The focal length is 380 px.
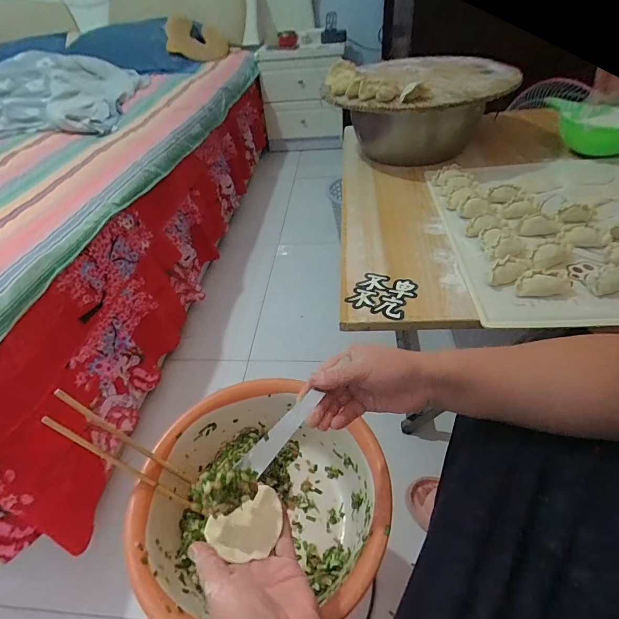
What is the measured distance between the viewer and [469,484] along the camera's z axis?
0.37 metres

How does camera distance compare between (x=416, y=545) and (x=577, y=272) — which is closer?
(x=577, y=272)

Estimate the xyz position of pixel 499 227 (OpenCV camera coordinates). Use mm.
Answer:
(264, -114, 521)

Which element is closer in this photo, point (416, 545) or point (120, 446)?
point (416, 545)

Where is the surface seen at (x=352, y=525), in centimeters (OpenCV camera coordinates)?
(5.5, 27.7, 48.1)

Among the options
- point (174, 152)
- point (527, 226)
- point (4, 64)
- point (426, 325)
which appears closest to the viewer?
point (426, 325)

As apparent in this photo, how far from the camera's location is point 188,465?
1.657ft

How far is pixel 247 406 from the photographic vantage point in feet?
1.76

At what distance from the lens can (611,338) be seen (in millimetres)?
350

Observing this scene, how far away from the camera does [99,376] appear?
0.79m

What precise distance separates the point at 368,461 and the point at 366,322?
166mm

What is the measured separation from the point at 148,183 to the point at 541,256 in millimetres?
951

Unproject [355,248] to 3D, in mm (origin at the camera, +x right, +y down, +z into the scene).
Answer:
(66, -88, 541)

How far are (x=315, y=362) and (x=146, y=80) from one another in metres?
1.43

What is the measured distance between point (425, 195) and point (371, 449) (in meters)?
0.43

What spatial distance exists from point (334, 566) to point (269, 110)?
222.6 cm

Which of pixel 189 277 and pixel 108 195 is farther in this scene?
pixel 189 277

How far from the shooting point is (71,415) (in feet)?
2.37

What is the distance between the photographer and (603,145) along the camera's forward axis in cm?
65.2

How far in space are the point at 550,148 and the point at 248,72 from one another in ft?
5.12

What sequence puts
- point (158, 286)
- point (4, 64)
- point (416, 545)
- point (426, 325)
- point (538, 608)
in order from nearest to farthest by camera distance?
point (538, 608), point (426, 325), point (416, 545), point (158, 286), point (4, 64)

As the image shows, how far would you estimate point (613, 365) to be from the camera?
0.33 metres

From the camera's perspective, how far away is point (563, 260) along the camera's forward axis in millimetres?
473
